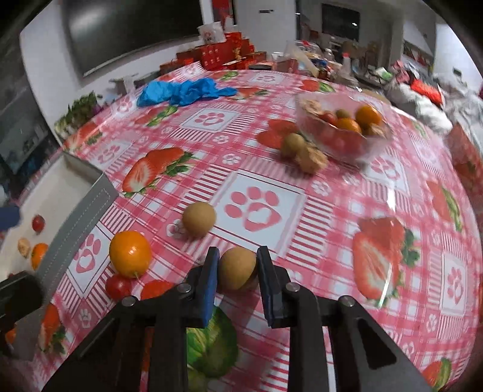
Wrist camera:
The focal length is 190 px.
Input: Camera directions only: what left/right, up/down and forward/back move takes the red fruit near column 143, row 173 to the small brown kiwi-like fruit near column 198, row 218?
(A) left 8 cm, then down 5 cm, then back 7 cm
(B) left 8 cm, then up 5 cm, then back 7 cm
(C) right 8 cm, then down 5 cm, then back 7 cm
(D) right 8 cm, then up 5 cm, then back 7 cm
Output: C
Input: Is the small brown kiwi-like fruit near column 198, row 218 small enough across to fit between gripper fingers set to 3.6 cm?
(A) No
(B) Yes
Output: B
